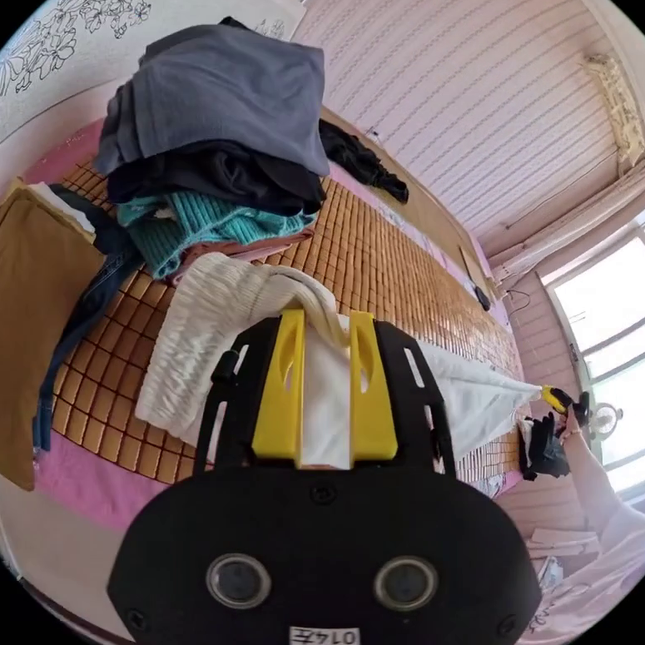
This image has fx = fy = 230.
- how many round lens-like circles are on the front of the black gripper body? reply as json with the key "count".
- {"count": 2}
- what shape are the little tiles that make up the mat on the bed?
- small rectangles
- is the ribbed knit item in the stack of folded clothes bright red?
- no, the ribbed knit item in the stack is teal.
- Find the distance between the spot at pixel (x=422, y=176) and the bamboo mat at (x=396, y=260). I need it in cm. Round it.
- 148 centimeters
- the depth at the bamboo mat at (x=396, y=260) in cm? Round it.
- 79 centimeters
